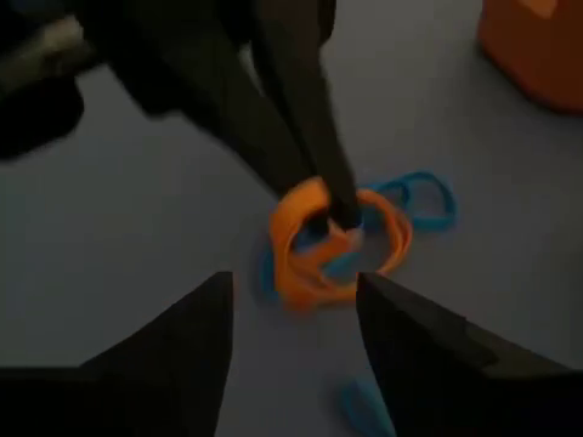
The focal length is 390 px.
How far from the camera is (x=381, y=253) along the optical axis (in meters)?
0.21

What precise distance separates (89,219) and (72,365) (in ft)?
0.27

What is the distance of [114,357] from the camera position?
0.190 ft

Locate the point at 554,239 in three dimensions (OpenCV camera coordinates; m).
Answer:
(0.140, 0.011, 0.221)

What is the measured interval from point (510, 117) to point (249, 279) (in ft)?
0.71

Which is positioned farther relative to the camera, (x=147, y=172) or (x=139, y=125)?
(x=139, y=125)

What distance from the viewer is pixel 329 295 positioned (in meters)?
0.19

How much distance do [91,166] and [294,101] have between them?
0.650 ft

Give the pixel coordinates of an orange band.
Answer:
(338,238)

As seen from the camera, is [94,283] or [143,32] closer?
[143,32]

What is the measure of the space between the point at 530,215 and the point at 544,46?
12.1cm

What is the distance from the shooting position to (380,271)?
0.20 meters

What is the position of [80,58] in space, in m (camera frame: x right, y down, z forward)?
(-0.056, -0.043, 0.100)

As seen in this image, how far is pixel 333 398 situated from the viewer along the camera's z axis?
16.7cm

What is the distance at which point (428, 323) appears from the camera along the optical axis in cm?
7.5

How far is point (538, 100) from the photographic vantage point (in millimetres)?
288

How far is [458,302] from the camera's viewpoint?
19.6cm

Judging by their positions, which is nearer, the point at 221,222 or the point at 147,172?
the point at 221,222
